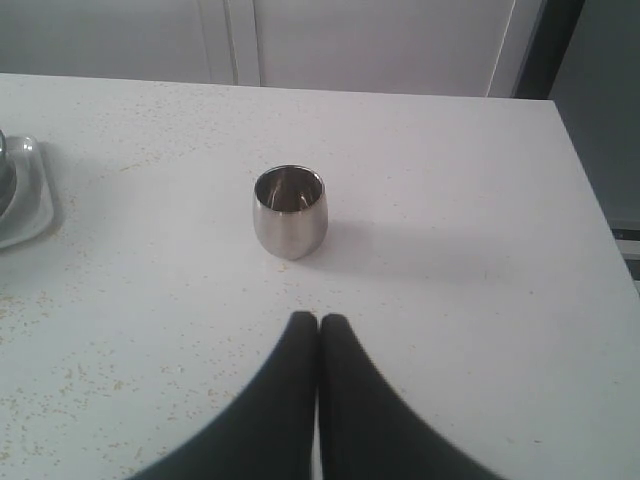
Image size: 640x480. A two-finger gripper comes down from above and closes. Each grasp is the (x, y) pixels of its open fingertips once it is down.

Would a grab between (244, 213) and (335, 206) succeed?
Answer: Yes

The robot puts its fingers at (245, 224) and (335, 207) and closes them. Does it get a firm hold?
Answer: Yes

